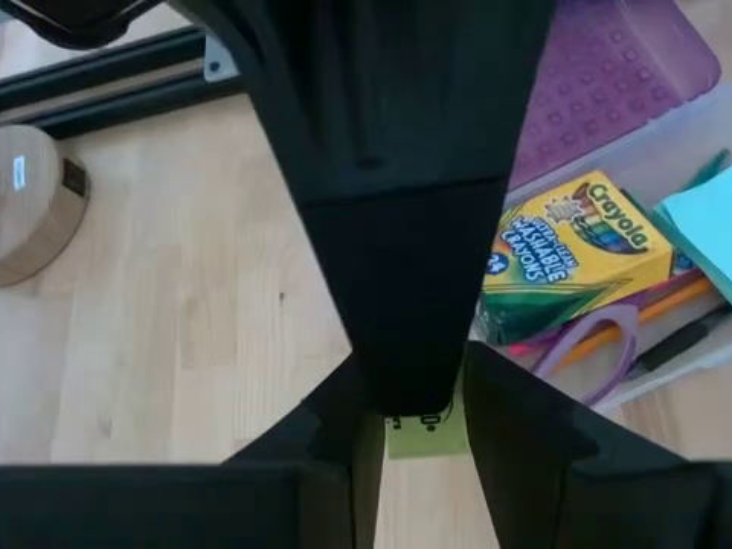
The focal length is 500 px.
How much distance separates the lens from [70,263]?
41.0cm

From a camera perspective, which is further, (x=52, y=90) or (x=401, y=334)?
(x=52, y=90)

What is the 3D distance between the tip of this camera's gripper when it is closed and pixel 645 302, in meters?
0.215

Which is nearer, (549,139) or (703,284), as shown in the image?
(703,284)

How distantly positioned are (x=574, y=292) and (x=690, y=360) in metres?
0.067

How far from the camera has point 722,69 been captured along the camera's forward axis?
1.063ft

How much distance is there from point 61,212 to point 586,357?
1.327 ft

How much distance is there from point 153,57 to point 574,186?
38.6cm

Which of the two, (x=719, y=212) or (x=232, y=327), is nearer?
(x=719, y=212)

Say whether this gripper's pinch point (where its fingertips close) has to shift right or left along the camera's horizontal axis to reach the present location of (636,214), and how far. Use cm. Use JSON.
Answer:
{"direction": "right", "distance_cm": 13.5}

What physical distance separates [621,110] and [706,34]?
10.7cm

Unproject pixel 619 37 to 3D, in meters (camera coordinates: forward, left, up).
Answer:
(0.325, -0.171, 0.159)

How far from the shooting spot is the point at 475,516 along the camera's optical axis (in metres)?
0.266

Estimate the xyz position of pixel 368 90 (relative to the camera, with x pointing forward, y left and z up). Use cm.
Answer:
(4.9, 0.0, 1.8)

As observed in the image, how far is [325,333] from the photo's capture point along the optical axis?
32.9 cm

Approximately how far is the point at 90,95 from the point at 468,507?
0.475 meters

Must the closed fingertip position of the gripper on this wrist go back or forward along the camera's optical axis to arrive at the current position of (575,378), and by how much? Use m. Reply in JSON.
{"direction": "forward", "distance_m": 0.164}

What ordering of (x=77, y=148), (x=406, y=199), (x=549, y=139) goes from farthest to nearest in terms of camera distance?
(x=77, y=148) → (x=549, y=139) → (x=406, y=199)

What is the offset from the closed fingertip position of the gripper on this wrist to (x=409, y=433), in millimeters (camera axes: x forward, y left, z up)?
(-6, 4, -13)

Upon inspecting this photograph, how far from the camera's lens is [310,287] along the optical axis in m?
0.344

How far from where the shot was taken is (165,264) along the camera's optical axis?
38.4 centimetres

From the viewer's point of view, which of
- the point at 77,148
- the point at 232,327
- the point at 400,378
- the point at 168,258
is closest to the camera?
the point at 400,378

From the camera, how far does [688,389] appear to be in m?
0.261

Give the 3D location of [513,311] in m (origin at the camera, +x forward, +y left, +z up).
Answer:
(0.261, -0.079, -0.020)

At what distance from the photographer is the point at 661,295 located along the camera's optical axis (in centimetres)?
26.9

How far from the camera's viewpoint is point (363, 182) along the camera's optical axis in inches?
2.10
